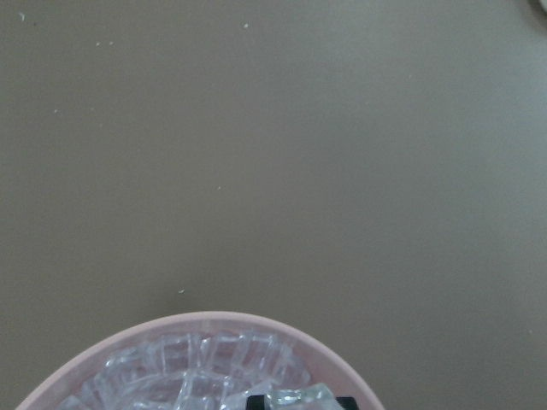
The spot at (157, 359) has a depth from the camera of 19.8 cm.
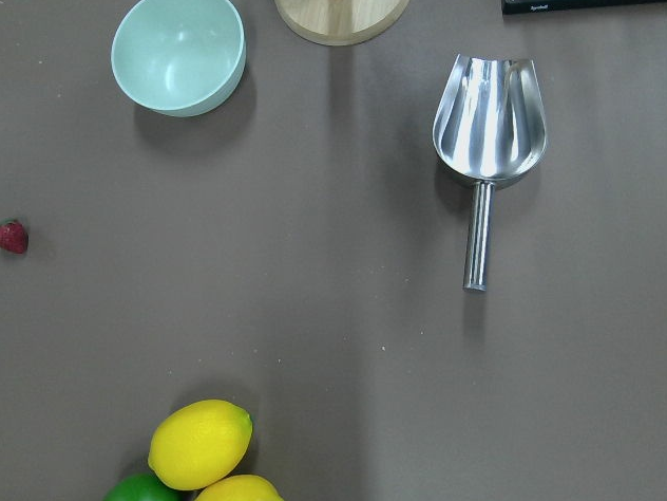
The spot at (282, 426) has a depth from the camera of 44.1 cm.
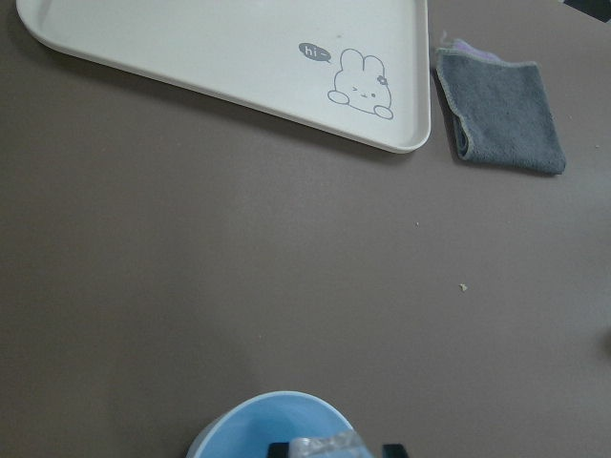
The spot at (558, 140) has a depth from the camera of 42.7 cm.
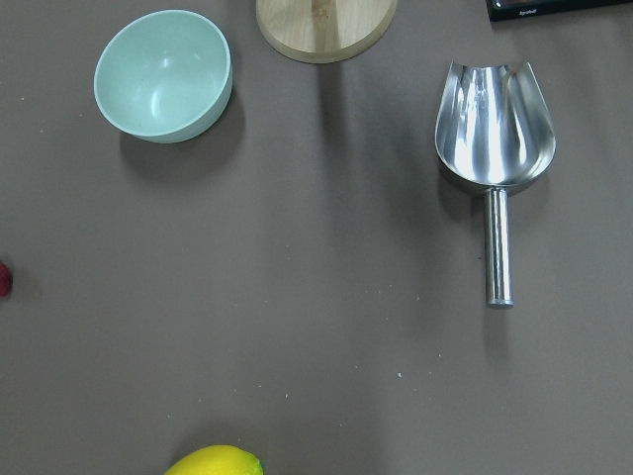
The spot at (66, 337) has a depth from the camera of 43.2 cm.
